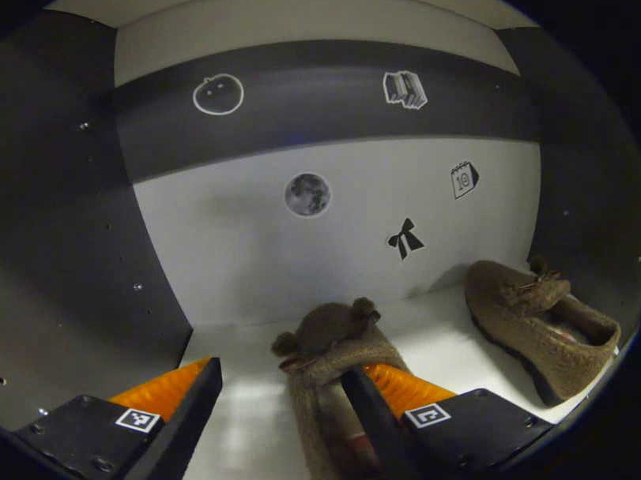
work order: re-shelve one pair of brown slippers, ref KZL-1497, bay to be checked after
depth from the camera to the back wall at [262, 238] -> 8.6 inches
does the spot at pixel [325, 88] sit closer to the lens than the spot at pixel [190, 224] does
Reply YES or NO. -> YES
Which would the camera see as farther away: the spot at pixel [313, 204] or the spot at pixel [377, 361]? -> the spot at pixel [313, 204]
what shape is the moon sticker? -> round
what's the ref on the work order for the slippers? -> KZL-1497
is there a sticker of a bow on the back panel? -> yes, a black one
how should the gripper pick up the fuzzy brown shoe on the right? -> pinch its side wall gently
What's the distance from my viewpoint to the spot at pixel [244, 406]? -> 6.4 inches
